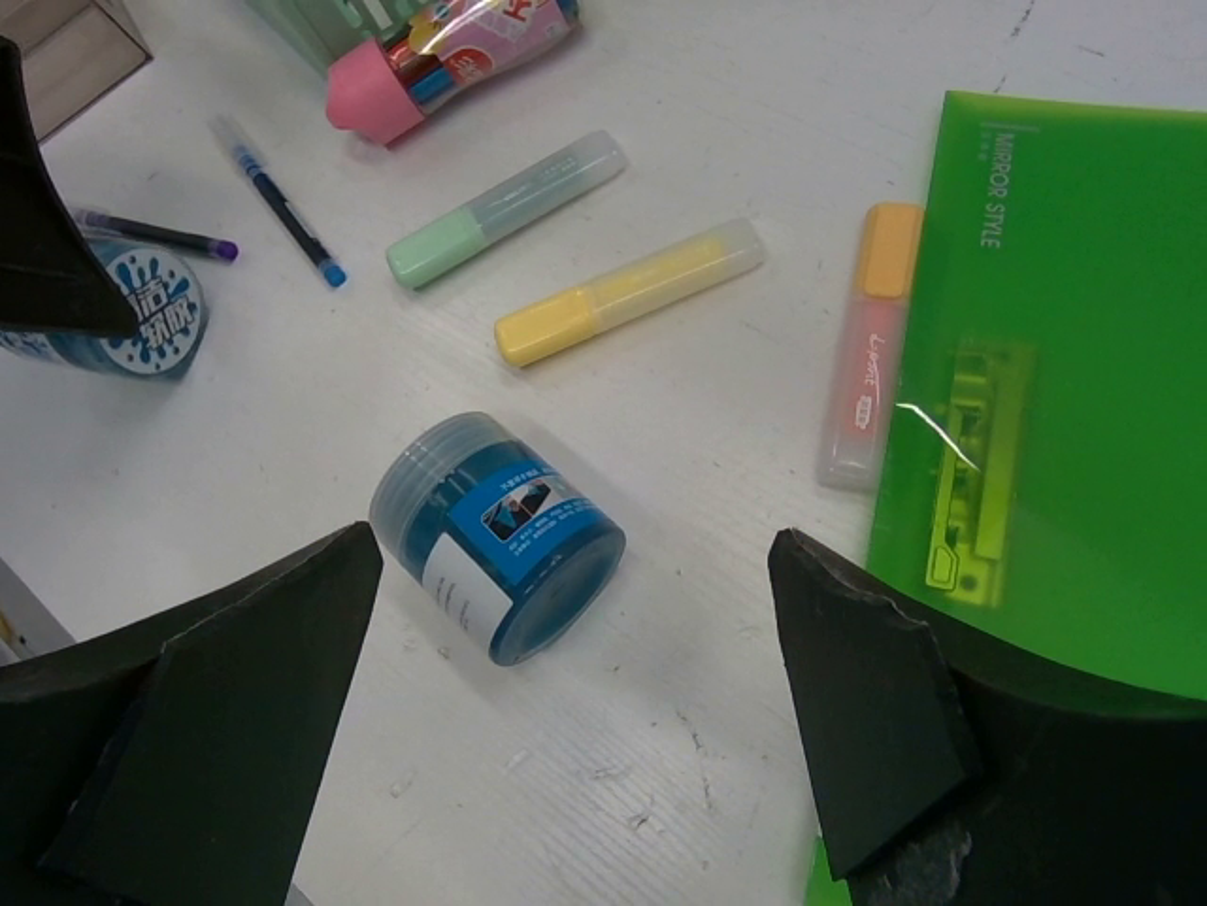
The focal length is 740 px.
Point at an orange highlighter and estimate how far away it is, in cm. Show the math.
Position in the image: (870, 357)
Opposite edges: (846, 487), (897, 205)
Size in pixels = sqrt((897 - 846)^2 + (487 - 205)^2) = 287 px
Actual size ≈ 11.5 cm
Depth = focal length * actual size / size in pixels = 740 * 11.5 / 287 = 29.7 cm
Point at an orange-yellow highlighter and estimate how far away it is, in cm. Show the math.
Position in the image: (723, 253)
Opposite edges: (500, 347), (757, 237)
Size in pixels = sqrt((757 - 500)^2 + (347 - 237)^2) = 280 px
Actual size ≈ 11.6 cm
Depth = focal length * actual size / size in pixels = 740 * 11.6 / 280 = 30.7 cm
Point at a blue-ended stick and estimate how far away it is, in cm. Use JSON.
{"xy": [223, 127], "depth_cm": 41.5}
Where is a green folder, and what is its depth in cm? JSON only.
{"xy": [1041, 508], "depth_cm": 25.6}
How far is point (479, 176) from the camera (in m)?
0.363
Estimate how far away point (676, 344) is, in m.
0.313
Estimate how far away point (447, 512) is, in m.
0.246
